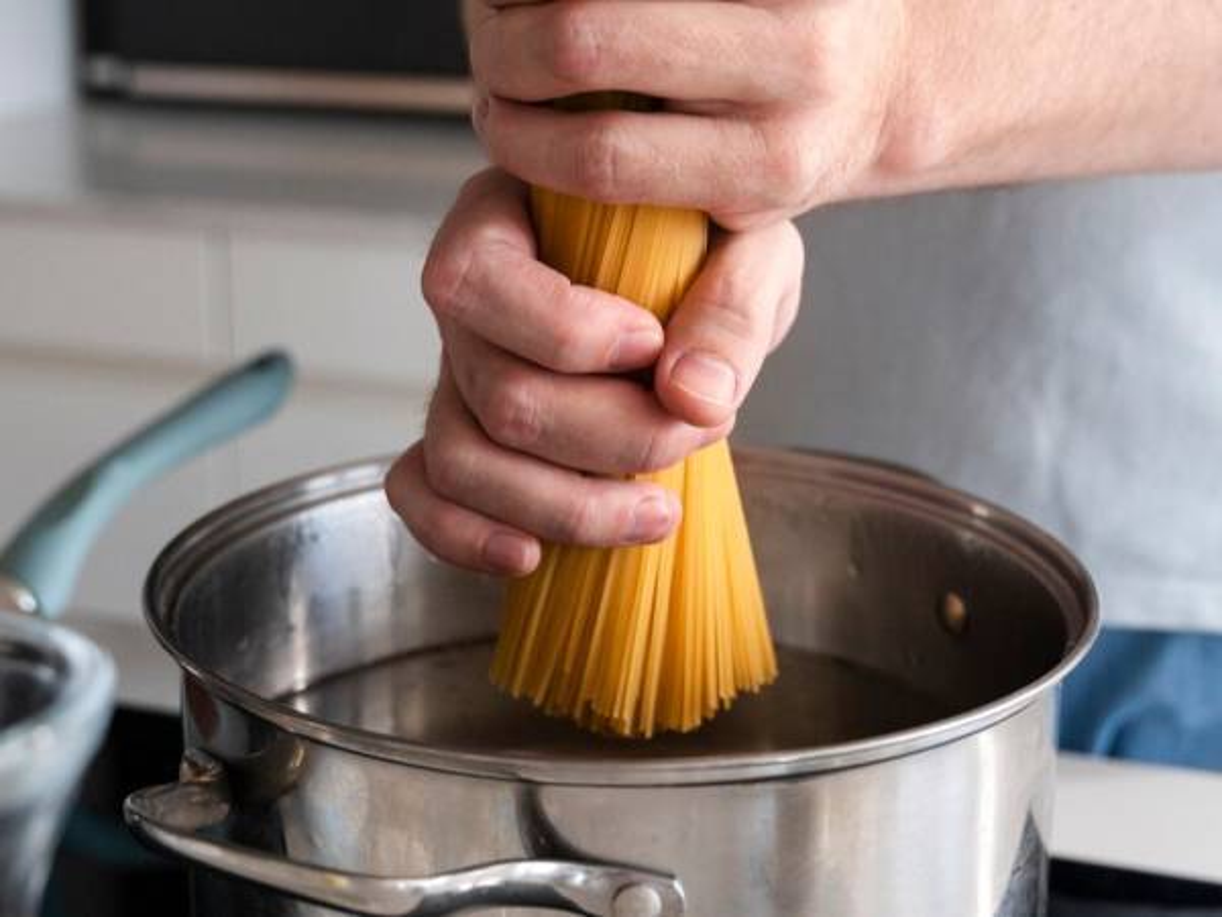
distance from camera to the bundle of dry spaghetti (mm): 814
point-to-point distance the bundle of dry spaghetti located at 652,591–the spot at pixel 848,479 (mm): 78
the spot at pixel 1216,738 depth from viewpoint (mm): 1040
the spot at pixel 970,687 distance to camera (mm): 848
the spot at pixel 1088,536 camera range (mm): 1051
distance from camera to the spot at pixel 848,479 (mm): 861
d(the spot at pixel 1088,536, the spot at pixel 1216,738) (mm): 80
